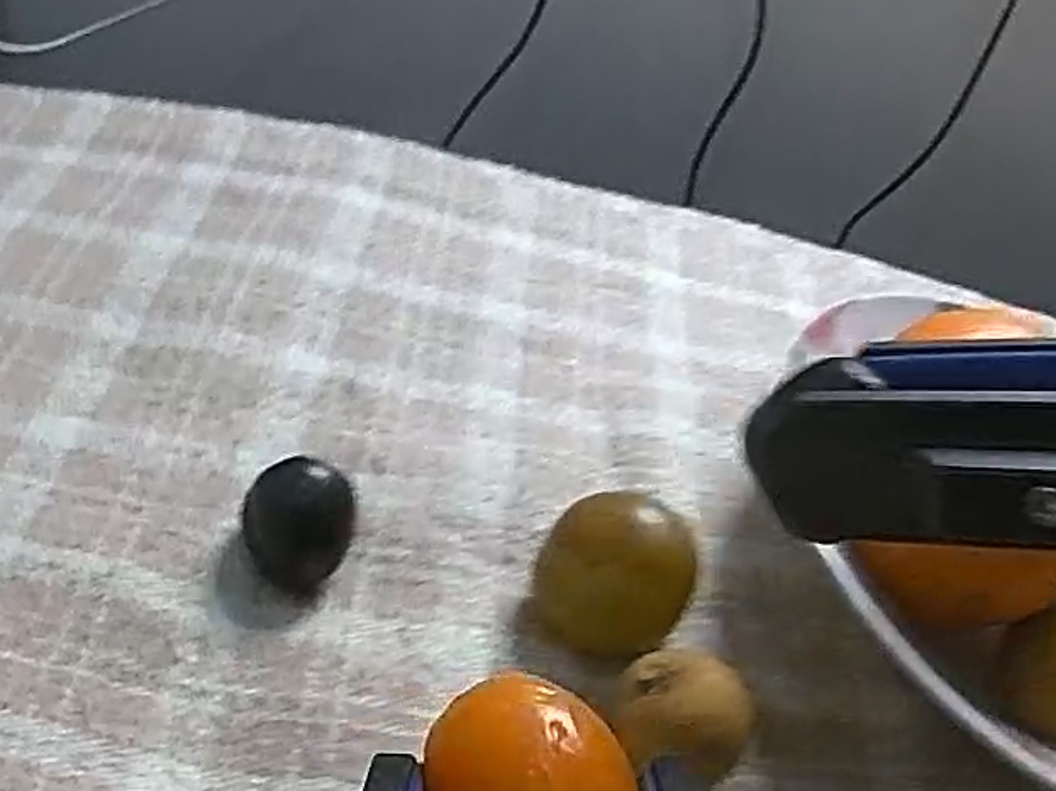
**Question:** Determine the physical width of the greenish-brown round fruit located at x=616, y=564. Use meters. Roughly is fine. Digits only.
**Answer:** 0.03

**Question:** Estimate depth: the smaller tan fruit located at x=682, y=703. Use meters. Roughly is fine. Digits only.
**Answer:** 0.18

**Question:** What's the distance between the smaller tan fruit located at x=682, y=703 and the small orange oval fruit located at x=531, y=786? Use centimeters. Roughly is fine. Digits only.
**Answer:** 8

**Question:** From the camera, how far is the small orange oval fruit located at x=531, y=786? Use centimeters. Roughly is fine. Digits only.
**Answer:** 11

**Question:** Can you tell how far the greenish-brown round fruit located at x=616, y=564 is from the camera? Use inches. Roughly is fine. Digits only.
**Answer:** 8

